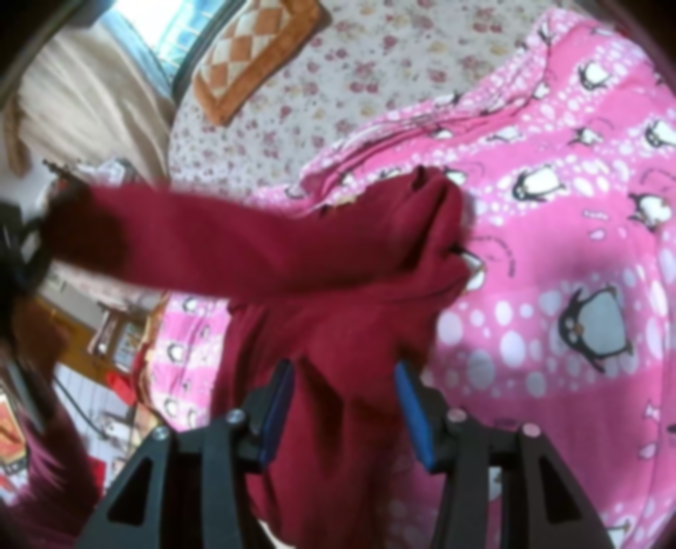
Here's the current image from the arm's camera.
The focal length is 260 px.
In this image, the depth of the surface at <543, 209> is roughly 148 mm.
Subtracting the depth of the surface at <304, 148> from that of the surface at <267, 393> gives -367 mm.
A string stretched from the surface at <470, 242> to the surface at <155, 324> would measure 873 mm.
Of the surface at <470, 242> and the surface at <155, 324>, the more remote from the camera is the surface at <155, 324>.
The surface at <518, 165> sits 191 mm from the camera.
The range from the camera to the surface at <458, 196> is 194 mm.
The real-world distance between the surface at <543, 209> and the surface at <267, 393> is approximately 222 mm.
